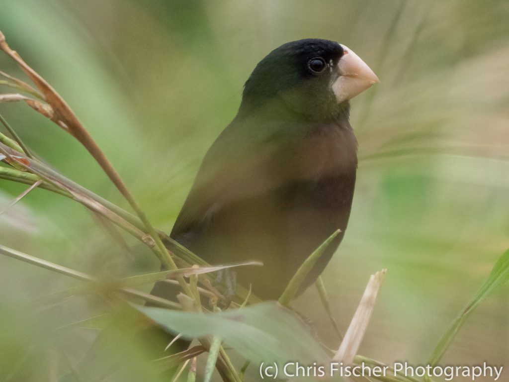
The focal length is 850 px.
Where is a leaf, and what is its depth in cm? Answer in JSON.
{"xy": [247, 332], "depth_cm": 22.0}
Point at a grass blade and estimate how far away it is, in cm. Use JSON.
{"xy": [360, 320], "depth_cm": 25.3}
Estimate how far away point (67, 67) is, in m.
0.25
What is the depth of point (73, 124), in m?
0.22
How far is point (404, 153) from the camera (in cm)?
26.7
